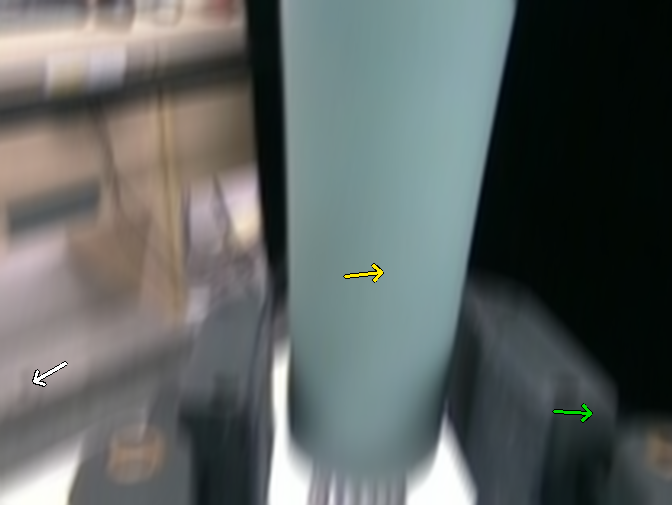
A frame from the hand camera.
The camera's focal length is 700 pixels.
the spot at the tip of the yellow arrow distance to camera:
8 centimetres
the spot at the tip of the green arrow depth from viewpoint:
8 centimetres
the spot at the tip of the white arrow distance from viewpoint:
163 centimetres
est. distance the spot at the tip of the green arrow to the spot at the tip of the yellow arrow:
3 centimetres
